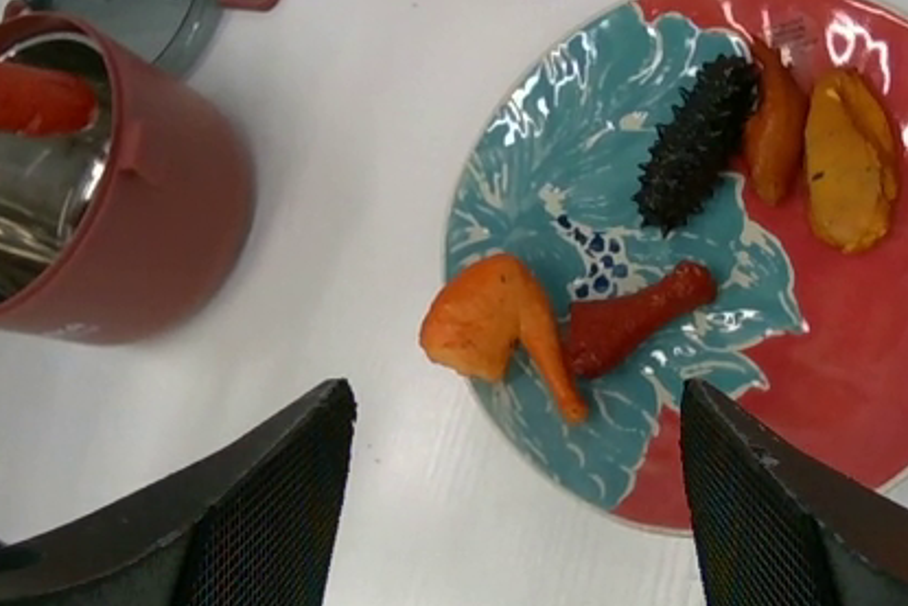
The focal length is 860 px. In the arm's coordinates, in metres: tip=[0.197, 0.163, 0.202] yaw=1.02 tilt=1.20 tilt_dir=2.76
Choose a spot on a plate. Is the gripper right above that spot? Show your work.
Plate: at (860, 355)
Spot straight below the gripper: (711, 469)
Offset right in the picture ~ 0.057 m
Offset up in the picture ~ 0.037 m
Picture right, in the arm's axes = (cos(yaw), sin(yaw)) = (cos(1.02), sin(1.02)) = (0.523, 0.852)
Picture up, in the arm's axes = (-sin(yaw), cos(yaw)) = (-0.852, 0.523)
Move = offset right * picture right + offset up * picture up = 0.057 * (0.523, 0.852) + 0.037 * (-0.852, 0.523) = (-0.002, 0.068) m
Goal = tip + move = (0.197, 0.163) + (-0.002, 0.068) = (0.195, 0.231) m
Distance to move = sqrt((-0.002)**2 + 0.068**2) = 0.068 m
Lined up (within 0.02 m)? 0.068 >= 0.02, so no
